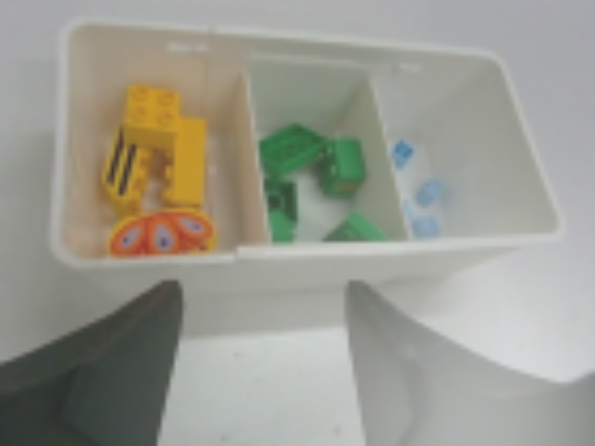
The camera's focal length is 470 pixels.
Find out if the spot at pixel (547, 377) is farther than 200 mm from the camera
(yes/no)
Yes
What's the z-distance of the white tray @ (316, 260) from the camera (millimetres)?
240 mm
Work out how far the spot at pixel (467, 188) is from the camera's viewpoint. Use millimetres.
350 mm
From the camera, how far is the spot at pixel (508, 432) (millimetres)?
49 mm
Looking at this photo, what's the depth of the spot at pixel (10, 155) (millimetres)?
302 mm
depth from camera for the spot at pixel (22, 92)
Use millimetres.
323 mm
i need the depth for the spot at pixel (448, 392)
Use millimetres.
61 mm
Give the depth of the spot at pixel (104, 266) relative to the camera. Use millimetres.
200 mm
